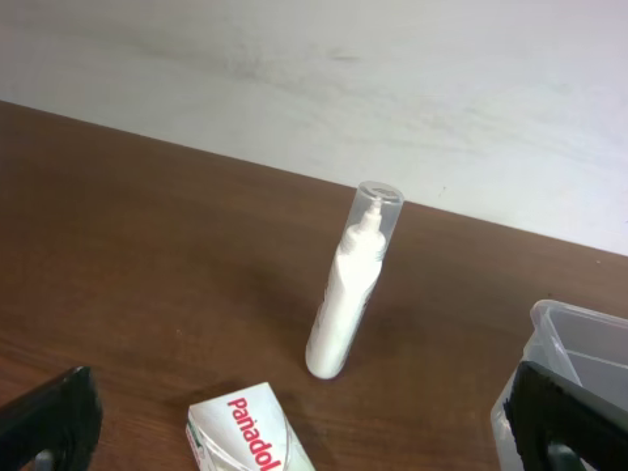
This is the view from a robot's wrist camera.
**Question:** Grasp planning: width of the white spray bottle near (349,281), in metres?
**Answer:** 0.028 metres wide.

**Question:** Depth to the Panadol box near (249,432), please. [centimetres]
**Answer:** About 23.1 centimetres from the camera.

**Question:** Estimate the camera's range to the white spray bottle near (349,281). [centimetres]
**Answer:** Roughly 26.5 centimetres from the viewpoint.

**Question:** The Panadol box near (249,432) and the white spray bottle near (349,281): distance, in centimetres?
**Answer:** About 10.3 centimetres apart.

